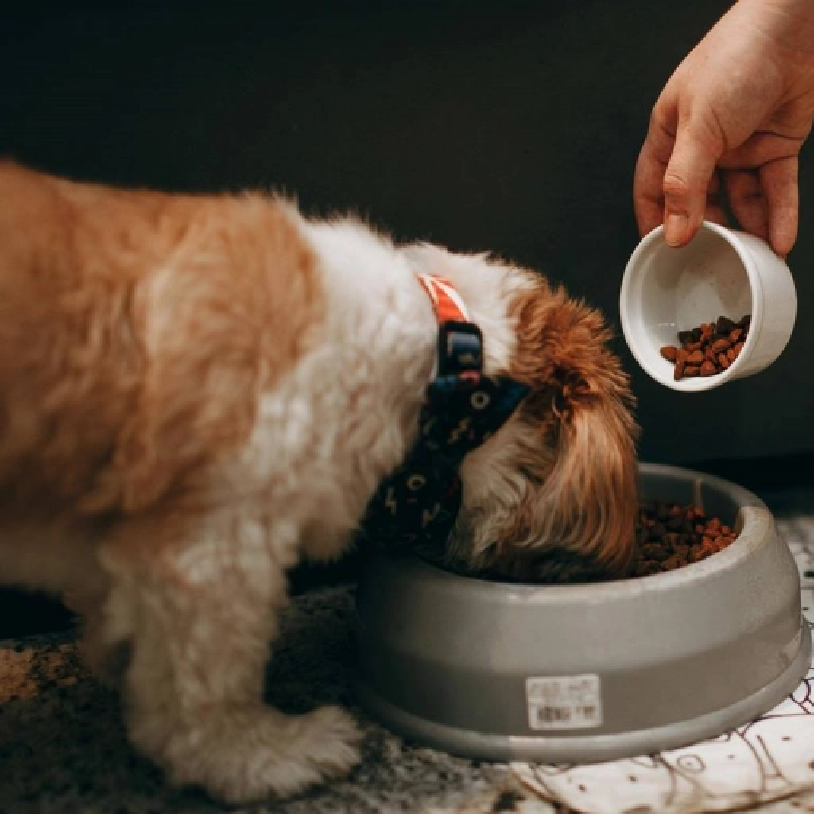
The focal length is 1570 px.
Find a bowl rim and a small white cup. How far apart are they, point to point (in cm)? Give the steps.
Bowl rim: at (630, 585), depth: about 63.6 cm
Small white cup: at (706, 299), depth: about 74.3 cm
Gap across the image: about 13.4 cm
Depth gap = 74.3 - 63.6 = 10.7 cm
Straight-line distance = sqrt(gap across the image^2 + depth gap^2) = sqrt(13.4^2 + 10.7^2) = 17.1 cm
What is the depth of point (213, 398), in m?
0.576
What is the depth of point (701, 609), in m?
0.639
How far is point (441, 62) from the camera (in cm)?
78.1
